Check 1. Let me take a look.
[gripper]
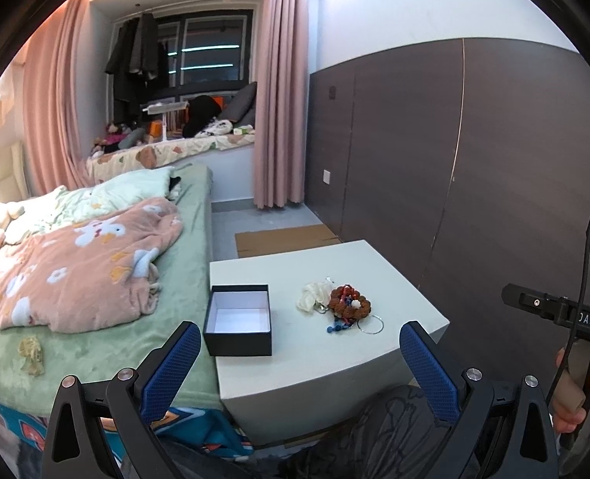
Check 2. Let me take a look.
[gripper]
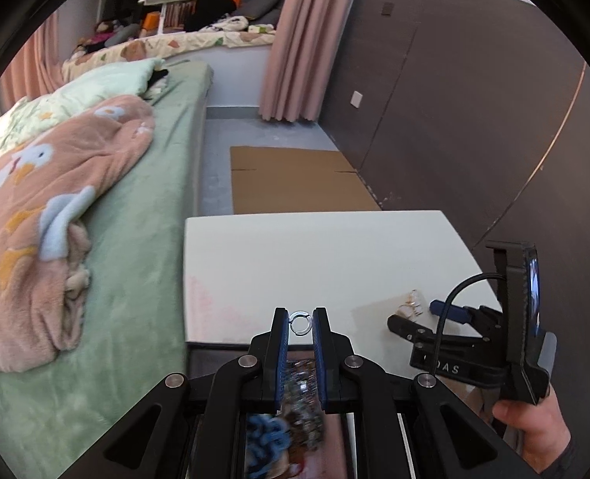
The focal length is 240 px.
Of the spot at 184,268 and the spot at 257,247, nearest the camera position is the spot at 184,268.
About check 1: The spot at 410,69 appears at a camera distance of 28.7 inches.
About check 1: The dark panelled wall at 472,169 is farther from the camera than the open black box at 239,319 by 7.3 inches.
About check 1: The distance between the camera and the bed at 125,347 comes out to 12.7 inches.
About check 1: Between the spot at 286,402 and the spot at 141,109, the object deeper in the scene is the spot at 141,109.
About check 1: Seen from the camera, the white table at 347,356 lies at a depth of 13.6 inches.
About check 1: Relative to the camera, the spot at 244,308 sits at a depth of 17.2 inches.
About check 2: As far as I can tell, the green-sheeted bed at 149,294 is 8.1 inches from the camera.
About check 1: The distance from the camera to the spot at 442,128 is 26.8 inches.
